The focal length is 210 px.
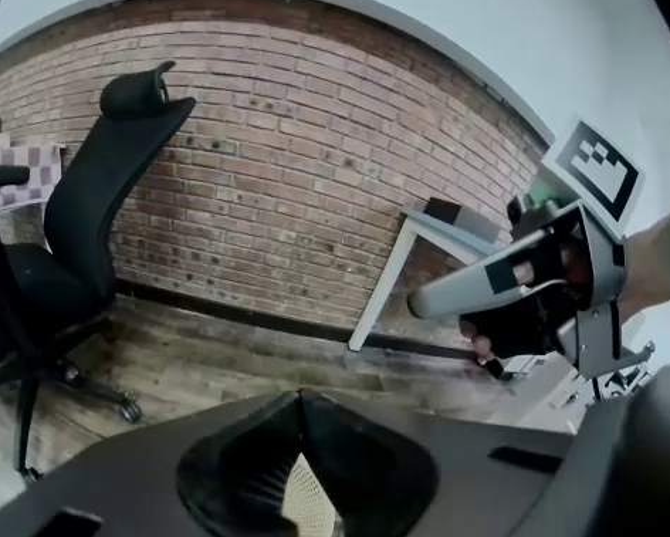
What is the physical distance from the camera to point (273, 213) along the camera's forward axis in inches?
32.30

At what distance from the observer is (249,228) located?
2.698 feet

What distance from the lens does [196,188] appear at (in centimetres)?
71.3

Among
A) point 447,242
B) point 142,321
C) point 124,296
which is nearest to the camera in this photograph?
point 447,242

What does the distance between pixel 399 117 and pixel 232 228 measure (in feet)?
2.633

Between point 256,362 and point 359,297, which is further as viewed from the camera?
point 359,297

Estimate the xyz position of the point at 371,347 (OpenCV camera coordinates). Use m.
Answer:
(0.218, 0.451, 1.197)

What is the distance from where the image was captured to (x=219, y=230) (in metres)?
0.799

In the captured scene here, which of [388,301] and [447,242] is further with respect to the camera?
[388,301]

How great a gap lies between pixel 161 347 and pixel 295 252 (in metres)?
0.708

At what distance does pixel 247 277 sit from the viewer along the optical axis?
0.909 m

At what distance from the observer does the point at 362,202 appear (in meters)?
0.871

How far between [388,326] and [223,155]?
113.8 cm

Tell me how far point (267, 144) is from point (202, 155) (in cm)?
25.5

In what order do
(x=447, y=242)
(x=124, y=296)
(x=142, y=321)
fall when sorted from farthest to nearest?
1. (x=124, y=296)
2. (x=142, y=321)
3. (x=447, y=242)

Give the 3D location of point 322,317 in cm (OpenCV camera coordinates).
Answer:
(-5.8, 24.9, 107.0)

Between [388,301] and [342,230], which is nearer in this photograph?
[342,230]

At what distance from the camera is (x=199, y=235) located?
787mm

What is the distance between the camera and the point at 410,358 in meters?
1.234

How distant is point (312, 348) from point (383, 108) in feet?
3.603

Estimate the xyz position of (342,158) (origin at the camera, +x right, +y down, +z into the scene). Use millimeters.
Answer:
(39, -421, 788)

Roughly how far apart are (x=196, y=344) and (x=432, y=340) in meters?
1.329

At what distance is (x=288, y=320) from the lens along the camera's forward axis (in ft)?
3.373
